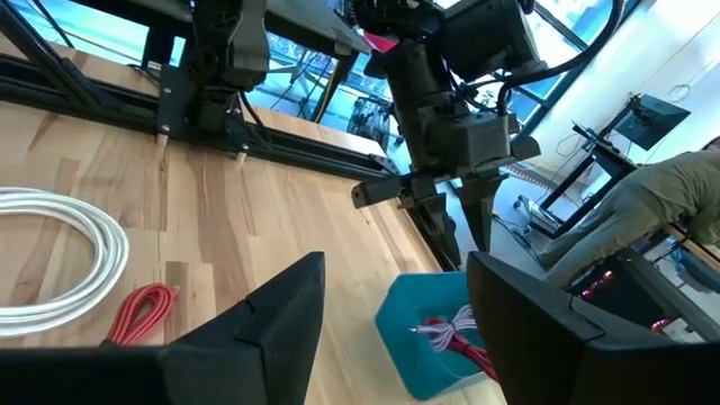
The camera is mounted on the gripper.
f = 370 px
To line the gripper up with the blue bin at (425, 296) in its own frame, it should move 66 millimetres to the right and 225 millimetres down.
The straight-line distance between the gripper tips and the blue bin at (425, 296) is 386 millimetres.
